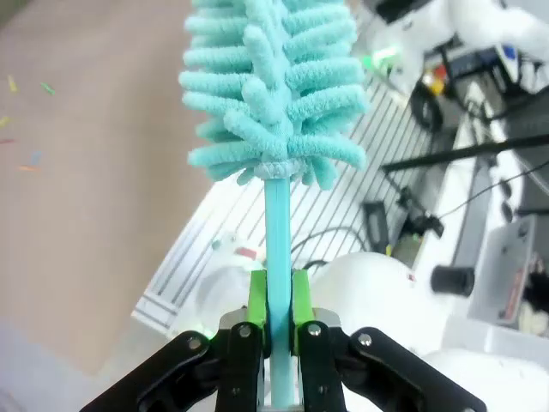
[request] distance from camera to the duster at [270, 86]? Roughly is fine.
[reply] About 10cm.
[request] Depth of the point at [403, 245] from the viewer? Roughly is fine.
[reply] Maybe 78cm.
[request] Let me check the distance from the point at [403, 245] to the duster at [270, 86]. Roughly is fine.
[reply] About 78cm apart.
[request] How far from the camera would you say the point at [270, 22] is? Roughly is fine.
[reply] It's about 9cm away.
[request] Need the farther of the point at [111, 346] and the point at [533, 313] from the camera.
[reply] I'd go with the point at [533, 313].
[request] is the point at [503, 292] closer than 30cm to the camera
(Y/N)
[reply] N
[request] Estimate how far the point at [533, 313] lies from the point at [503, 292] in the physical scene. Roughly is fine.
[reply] Approximately 75cm.
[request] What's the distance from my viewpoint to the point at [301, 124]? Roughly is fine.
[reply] 11cm or so.
